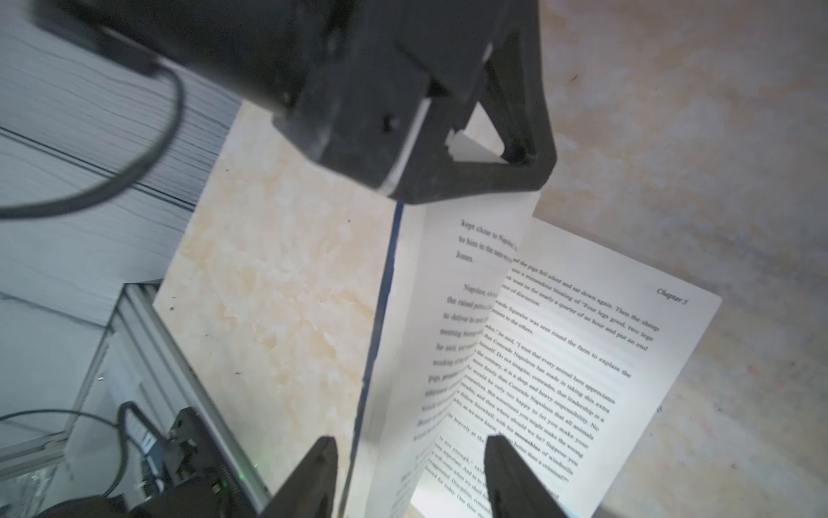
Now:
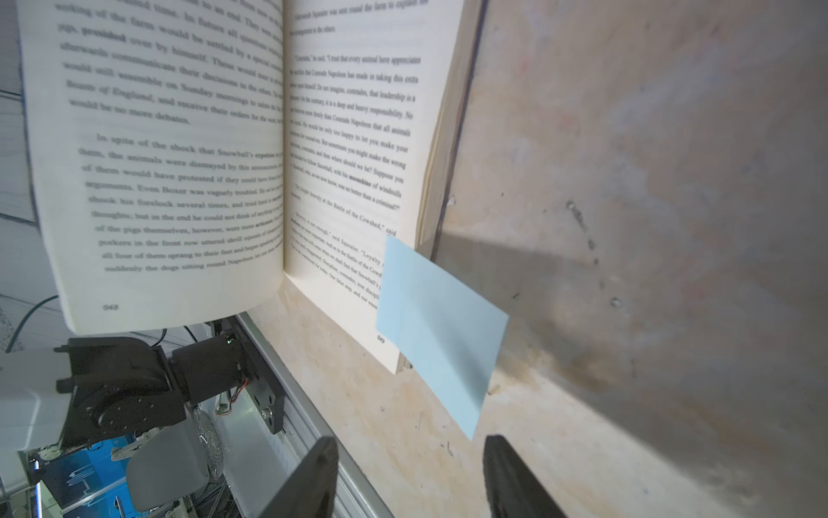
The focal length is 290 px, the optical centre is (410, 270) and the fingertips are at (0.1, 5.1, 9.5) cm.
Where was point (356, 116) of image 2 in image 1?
[538, 398]
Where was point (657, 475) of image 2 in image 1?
out of view
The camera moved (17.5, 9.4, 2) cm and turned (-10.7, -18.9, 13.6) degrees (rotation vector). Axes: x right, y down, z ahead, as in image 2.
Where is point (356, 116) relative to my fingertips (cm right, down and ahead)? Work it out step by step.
Same point in image 1: (538, 398)
Lens distortion: small
Without the rotation = (538, 398) rotated by (10.7, 18.9, -13.6) degrees = (692, 309)
Parallax in x = 692 − 356 = 336 px
Pixels from centre = 692 − 410 = 282 px
Depth = (focal length × move right − pixels from centre × move ahead) / parallax = (290 × 17.5 − 282 × 2) / 336 = (5075 − 564) / 336 = 4511 / 336 = 13.4 cm
Right of the camera ≈ -2.5 cm
Down from the camera ≈ -6.7 cm
From the fingertips = (right, down, depth) − fingertips = (-2.5, -6.7, 13.4) − (0.1, 5.1, 9.5) = (-2.6, -11.8, 3.9) cm
If I closed now, would that point be between the fingertips? no
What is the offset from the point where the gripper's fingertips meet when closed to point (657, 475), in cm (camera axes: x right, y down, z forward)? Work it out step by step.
Same point in image 1: out of view, so can't triangulate
Depth ≈ 9.2 cm
Right of the camera ≈ 7.9 cm
Down from the camera ≈ 6.0 cm
From the fingertips = (right, down, depth) − fingertips = (7.9, 6.0, 9.2) − (0.1, 5.1, 9.5) = (7.8, 0.9, -0.3) cm
If I closed now, would that point be between the fingertips? no
